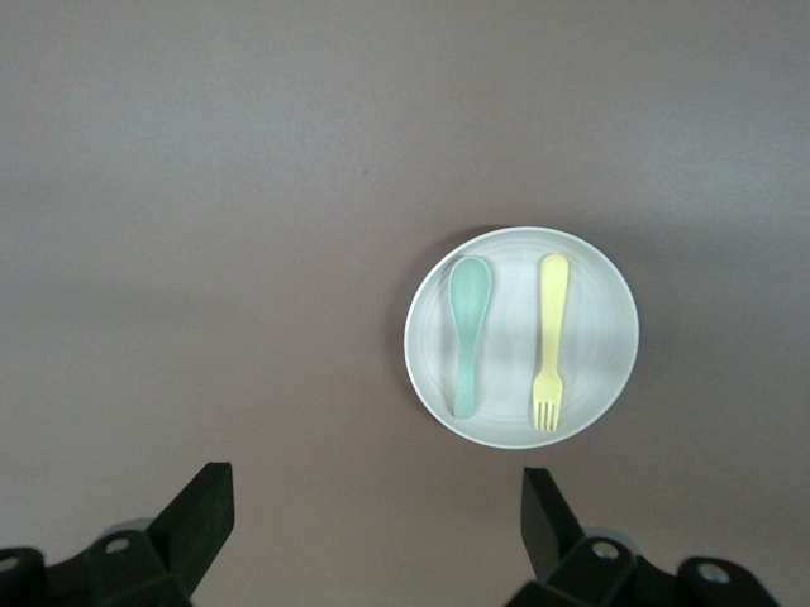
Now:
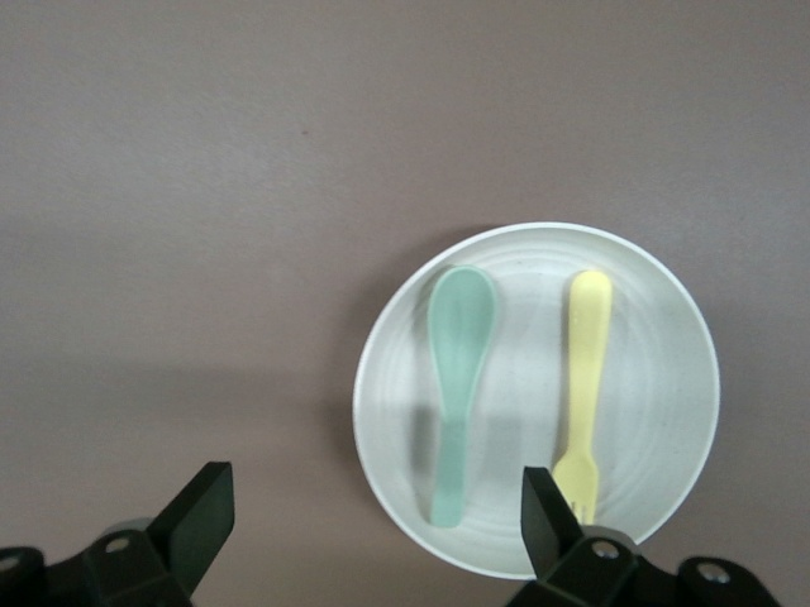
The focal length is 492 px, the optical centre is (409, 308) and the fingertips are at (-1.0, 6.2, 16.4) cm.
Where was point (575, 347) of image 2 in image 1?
[545, 304]
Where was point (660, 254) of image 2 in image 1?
[599, 242]
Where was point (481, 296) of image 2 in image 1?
[482, 275]
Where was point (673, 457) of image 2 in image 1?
[612, 372]
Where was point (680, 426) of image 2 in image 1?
[616, 353]
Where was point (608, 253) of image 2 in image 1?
[565, 243]
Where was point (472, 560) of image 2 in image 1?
[483, 438]
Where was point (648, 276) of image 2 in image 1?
[592, 257]
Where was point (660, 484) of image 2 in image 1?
[603, 390]
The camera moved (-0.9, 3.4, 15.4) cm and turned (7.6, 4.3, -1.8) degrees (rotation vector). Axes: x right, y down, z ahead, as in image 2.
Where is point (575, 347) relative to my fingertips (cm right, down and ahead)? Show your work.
Same point in image 1: (545, 304)
Lens distortion: small
Without the rotation = (545, 304) rotated by (-7.6, -4.3, 1.8) degrees = (506, 373)
Parallax in x = 506 - 575 = -69 px
Pixels from centre = 506 - 409 = 97 px
Depth = (focal length · move right - pixels from centre · move ahead) / parallax = (492 · (-0.9) - 97 · 15.4) / (-69) = (-442.8 - 1493.8) / (-69) = -1936.6 / (-69) = 28.1 cm
Right of the camera = (x - centre x) · depth / focal length = (575 - 409) · 28.1 / 492 = 9.5 cm
Down from the camera = (y - centre y) · depth / focal length = (347 - 308) · 28.1 / 492 = 2.2 cm
From the fingertips = (right, down, depth) - fingertips = (9.5, 2.2, 28.1) - (-1.0, 6.2, 16.4) = (10.5, -4.0, 11.7) cm
Is that point where the fingertips would close? no
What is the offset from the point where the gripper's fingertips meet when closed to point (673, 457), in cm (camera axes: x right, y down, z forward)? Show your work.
Same point in image 1: (612, 372)
Lens distortion: small
Without the rotation = (612, 372) rotated by (-7.6, -4.3, 1.8) degrees = (572, 443)
Parallax in x = 572 - 673 = -101 px
Pixels from centre = 572 - 409 = 163 px
Depth = (focal length · move right - pixels from centre · move ahead) / parallax = (492 · (-0.9) - 163 · 15.4) / (-101) = (-442.8 - 2510.2) / (-101) = -2953 / (-101) = 29.2 cm
Right of the camera ≈ 15.9 cm
Down from the camera ≈ 8.9 cm
From the fingertips = (right, down, depth) - fingertips = (15.9, 8.9, 29.2) - (-1.0, 6.2, 16.4) = (16.9, 2.7, 12.8) cm
Is that point where the fingertips would close? no
